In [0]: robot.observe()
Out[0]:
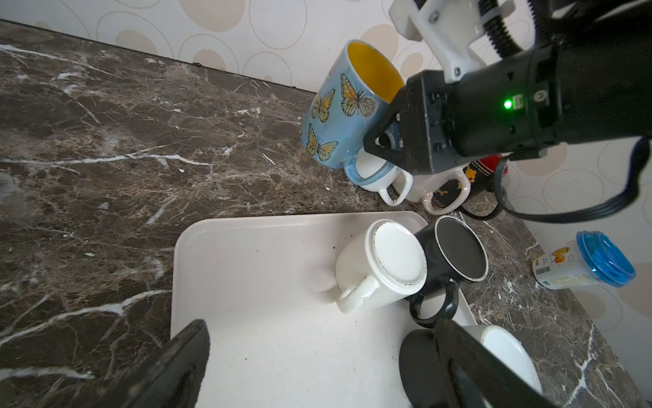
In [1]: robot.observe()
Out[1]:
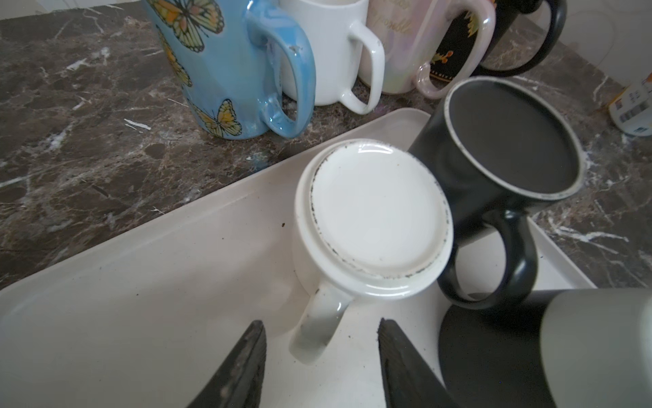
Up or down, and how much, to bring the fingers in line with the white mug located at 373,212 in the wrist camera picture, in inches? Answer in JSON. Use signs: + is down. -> {"down_in": -1.4}
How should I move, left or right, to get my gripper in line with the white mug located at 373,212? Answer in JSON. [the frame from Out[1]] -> {"estimate": "right"}
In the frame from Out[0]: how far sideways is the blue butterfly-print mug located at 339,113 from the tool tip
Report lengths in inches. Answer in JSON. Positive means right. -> {"right_in": 0.8}
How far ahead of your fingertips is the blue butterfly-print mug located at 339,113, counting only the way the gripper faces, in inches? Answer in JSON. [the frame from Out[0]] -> {"estimate_in": 7.5}
